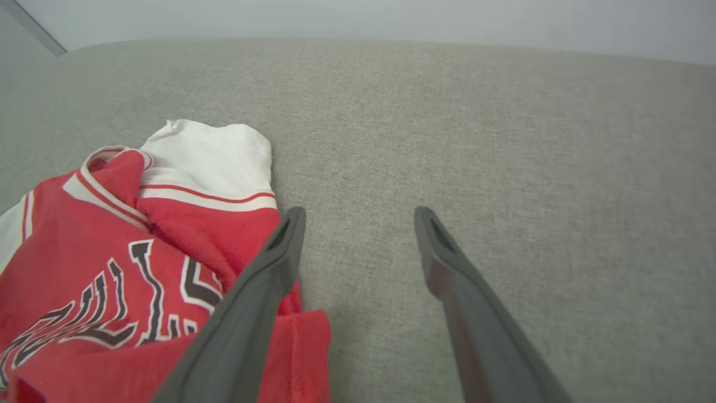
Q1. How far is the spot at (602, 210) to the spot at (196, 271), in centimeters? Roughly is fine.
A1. About 24 cm

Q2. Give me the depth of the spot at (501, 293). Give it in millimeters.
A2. About 149 mm

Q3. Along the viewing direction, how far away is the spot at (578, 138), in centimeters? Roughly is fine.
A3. About 20 cm

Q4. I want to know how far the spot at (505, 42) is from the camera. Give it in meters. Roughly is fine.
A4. About 0.41 m

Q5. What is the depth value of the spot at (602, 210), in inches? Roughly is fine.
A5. About 7 in

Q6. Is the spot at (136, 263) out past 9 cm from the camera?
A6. Yes

